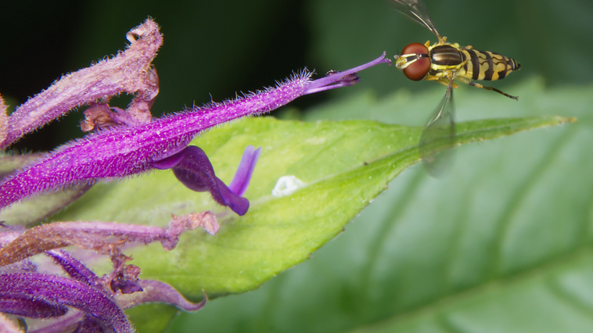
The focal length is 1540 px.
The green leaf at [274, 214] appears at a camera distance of 3.5in.
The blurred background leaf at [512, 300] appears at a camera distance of 4.6in.
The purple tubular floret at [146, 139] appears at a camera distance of 3.5in.
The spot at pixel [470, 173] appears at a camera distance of 4.7in.
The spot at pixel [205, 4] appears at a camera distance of 6.6in.
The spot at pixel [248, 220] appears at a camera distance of 3.5in.
